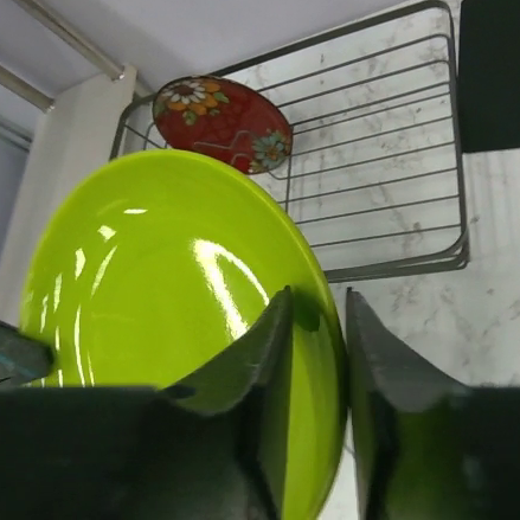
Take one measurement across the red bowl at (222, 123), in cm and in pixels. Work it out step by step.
Physical span: about 15.8 cm
Opposite edges: (155, 96), (292, 146)
Apparent span = sqrt((292 - 155)^2 + (146 - 96)^2) = 146 px
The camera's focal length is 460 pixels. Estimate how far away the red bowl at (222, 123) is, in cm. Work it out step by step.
Distance = focal length * physical span / apparent span = 460 * 15.8 / 146 = 49.8 cm
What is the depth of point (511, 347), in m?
0.391
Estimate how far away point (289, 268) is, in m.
0.144
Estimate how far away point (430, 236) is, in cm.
45.8
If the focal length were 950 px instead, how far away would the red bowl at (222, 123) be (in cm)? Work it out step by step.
Distance = focal length * physical span / apparent span = 950 * 15.8 / 146 = 102.8 cm
